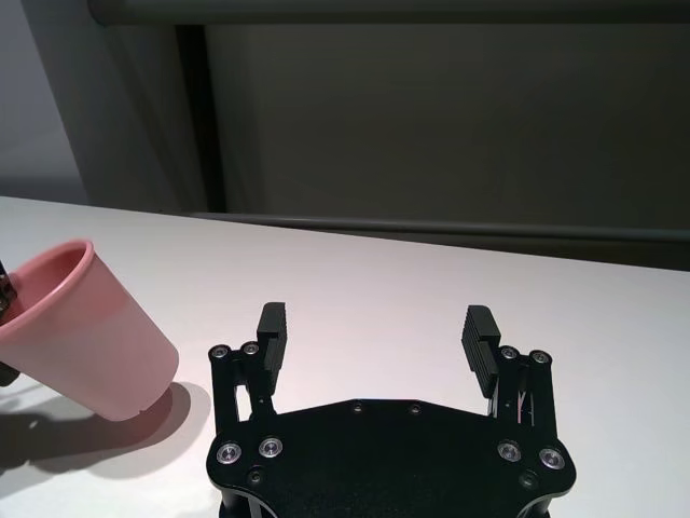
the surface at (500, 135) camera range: 85.5 cm
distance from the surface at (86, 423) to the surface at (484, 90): 82.1 cm
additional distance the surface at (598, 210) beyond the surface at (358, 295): 53.3 cm
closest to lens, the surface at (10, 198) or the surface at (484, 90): The surface at (10, 198)
